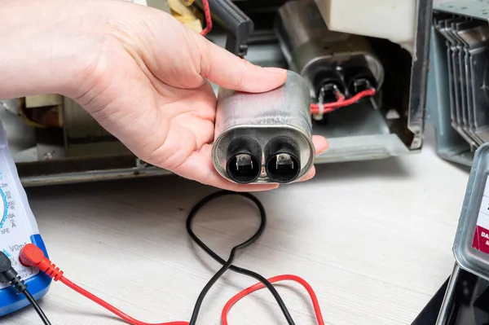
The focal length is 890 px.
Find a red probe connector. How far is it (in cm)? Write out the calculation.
Pixel: (39, 261)
Edge pixels: (22, 249), (62, 277)
Size in pixels = √((62 - 22)² + (277 - 249)²) = 49 px
Actual size ≈ 2.6 cm
Distance from the camera = focal length × actual size / size in pixels = 890 × 2.6 / 49 = 47.2 cm
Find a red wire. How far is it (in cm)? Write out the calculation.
Pixel: (342, 102)
Edge pixels: (310, 111), (375, 91)
Size in pixels = √((375 - 310)² + (111 - 91)²) = 68 px
Actual size ≈ 4.3 cm
Distance from the camera = focal length × actual size / size in pixels = 890 × 4.3 / 68 = 56.3 cm
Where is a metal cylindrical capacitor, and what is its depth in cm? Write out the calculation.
Pixel: (266, 132)
Edge pixels: (221, 174), (309, 92)
Size in pixels = √((309 - 221)² + (174 - 92)²) = 120 px
Actual size ≈ 6.4 cm
Distance from the camera = focal length × actual size / size in pixels = 890 × 6.4 / 120 = 47.5 cm
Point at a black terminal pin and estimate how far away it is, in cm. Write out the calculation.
Pixel: (283, 160)
Edge pixels: (280, 136), (284, 182)
Size in pixels = √((284 - 280)² + (182 - 136)²) = 46 px
Actual size ≈ 2.4 cm
Distance from the camera = focal length × actual size / size in pixels = 890 × 2.4 / 46 = 46.4 cm
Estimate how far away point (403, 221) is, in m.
0.548
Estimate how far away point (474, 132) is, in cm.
57.3
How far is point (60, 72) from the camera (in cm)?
45.9
